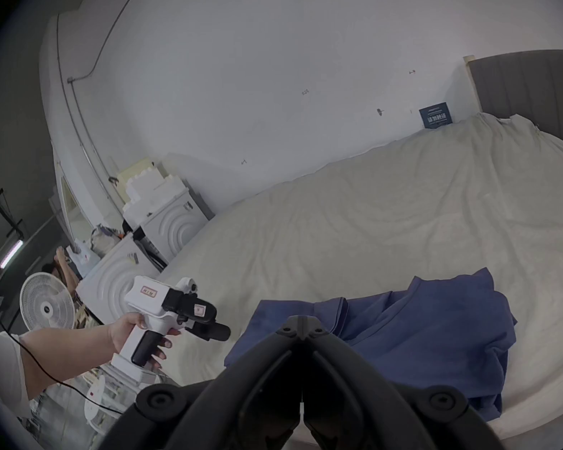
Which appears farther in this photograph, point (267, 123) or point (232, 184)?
point (232, 184)

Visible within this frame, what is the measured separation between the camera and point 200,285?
27.40 inches

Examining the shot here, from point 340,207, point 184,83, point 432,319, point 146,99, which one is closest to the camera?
point 432,319

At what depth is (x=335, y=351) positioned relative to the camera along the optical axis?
68 millimetres

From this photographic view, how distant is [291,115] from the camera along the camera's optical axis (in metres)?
1.131

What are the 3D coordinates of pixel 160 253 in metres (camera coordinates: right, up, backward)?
(-0.893, -0.204, -1.329)

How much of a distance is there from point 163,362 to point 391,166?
1005 millimetres

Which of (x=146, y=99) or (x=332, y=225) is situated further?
(x=146, y=99)

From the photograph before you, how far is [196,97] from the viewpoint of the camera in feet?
4.121

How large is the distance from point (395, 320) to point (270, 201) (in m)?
0.924

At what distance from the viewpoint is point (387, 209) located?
0.463 metres

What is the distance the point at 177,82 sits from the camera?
1.223 m

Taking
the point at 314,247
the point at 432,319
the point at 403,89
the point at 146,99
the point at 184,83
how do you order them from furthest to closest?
the point at 146,99
the point at 184,83
the point at 403,89
the point at 314,247
the point at 432,319

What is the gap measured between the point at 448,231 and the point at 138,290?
0.596 metres

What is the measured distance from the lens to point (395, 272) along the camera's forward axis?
31.0 cm

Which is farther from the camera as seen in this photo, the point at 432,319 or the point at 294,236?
the point at 294,236

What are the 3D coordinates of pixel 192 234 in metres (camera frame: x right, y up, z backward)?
(-0.732, -0.072, -1.592)

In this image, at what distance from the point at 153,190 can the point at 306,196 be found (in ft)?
4.216

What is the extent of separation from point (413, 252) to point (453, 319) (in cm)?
17.5

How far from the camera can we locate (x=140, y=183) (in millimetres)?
1348

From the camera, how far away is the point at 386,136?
99.0cm

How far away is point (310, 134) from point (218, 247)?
0.838 m

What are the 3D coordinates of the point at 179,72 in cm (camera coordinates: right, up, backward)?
(-81.7, 116.1, -116.7)
